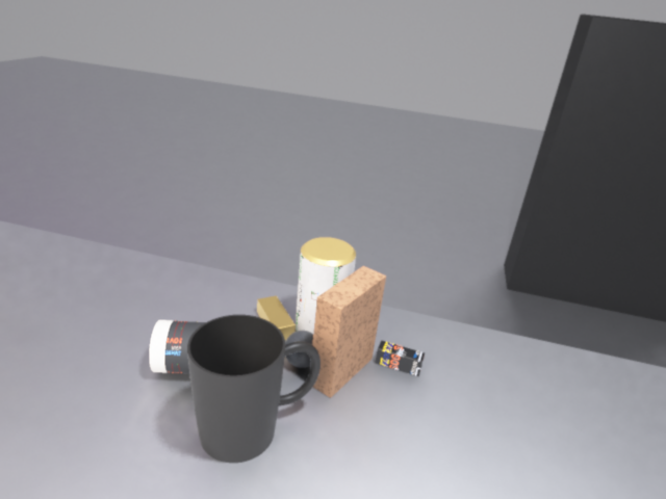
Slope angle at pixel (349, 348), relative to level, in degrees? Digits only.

90

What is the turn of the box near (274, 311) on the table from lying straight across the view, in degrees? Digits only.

64

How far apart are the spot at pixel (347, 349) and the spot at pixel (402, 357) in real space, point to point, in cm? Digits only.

8.4

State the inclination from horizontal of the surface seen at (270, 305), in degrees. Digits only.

0

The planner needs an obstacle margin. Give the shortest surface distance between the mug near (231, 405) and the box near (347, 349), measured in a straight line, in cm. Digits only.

2.2

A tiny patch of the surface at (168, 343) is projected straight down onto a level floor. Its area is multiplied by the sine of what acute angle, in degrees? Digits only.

47

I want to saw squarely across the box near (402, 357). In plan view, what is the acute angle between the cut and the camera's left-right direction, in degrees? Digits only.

74

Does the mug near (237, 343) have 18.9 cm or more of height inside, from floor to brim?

No

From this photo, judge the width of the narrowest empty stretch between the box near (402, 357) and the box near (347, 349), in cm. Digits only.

0.5

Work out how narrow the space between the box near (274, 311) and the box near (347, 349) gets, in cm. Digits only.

6.4

